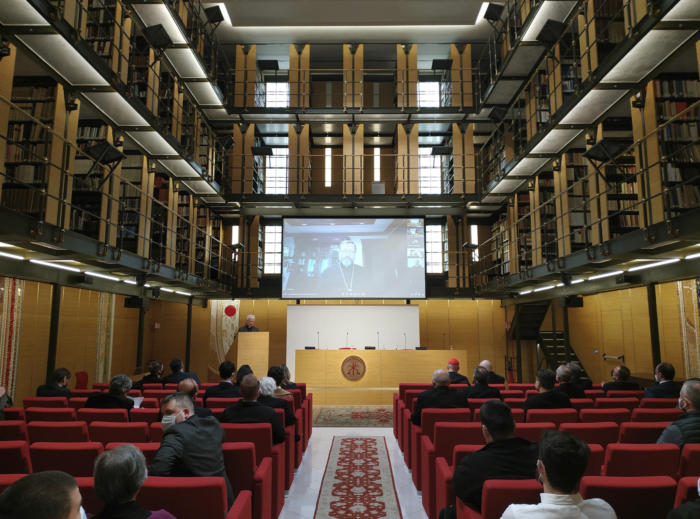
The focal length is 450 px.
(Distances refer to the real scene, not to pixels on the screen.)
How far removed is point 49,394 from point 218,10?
9.03 meters

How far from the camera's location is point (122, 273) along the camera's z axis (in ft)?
24.0

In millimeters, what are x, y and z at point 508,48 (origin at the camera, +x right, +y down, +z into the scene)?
(3476, -4630, 9812)

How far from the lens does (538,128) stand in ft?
26.2

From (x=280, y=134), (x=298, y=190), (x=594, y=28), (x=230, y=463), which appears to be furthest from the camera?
(x=280, y=134)

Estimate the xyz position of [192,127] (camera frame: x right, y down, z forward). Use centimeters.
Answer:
(-354, -297, 1005)

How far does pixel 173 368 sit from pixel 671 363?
8.98 m

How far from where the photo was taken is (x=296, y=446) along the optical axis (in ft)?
15.8

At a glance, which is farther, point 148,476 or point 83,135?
point 83,135

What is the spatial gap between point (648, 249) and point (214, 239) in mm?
8635

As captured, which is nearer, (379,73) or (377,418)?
(377,418)

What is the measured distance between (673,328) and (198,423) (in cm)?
940

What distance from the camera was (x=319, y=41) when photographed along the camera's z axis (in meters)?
12.5

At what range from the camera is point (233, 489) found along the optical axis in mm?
2779

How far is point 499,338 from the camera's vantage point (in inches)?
500

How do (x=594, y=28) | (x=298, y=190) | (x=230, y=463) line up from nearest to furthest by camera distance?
(x=230, y=463) < (x=594, y=28) < (x=298, y=190)

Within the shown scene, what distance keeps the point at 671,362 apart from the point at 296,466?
303 inches

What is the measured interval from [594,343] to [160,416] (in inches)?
435

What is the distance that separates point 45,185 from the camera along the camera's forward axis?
465 centimetres

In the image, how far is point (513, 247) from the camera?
382 inches

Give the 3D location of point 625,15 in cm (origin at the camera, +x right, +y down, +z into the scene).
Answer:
(309, -274, 502)

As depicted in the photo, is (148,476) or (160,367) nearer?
(148,476)

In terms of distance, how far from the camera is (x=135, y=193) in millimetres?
8555
